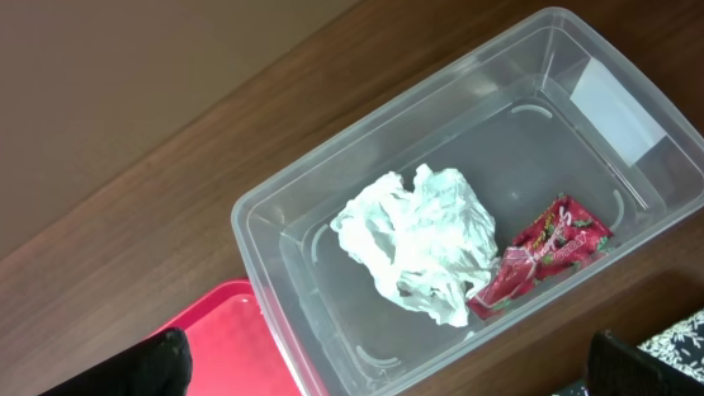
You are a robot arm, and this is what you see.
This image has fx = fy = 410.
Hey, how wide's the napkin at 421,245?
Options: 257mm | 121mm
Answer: 121mm
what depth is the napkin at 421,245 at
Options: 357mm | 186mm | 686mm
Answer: 357mm
